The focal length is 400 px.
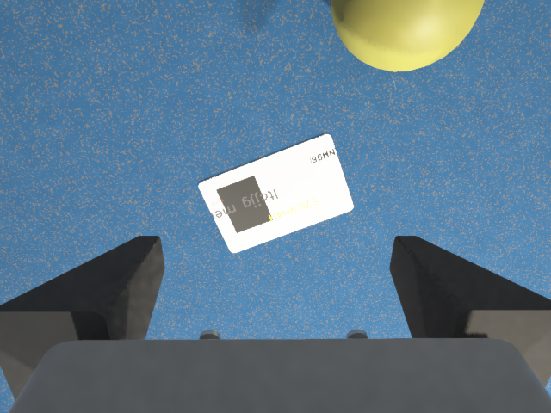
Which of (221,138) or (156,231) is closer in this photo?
(221,138)

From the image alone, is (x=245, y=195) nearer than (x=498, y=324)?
No

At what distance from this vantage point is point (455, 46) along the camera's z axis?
0.576 feet

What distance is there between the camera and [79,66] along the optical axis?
21.4cm

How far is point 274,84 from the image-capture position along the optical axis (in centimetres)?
22.5

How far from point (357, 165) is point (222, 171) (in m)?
0.08

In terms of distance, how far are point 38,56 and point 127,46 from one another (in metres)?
0.05

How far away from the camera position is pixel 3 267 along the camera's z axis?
0.848 ft

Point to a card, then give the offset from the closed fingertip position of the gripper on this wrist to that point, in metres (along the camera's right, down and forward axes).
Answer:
(278, 194), offset (0.001, -0.025, 0.102)

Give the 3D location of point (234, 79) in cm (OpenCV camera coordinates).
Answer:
(-2.3, -7.0, 22.2)

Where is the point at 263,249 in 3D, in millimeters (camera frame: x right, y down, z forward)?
(-8, 29, 268)

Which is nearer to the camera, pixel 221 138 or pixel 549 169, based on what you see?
pixel 221 138

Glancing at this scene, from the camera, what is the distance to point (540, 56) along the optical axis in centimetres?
23.0

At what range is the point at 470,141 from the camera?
248 mm

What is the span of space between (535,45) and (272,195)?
0.567ft

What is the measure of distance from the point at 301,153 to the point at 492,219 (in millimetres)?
141

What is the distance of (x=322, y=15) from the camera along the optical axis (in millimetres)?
212

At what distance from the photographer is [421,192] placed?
0.26m
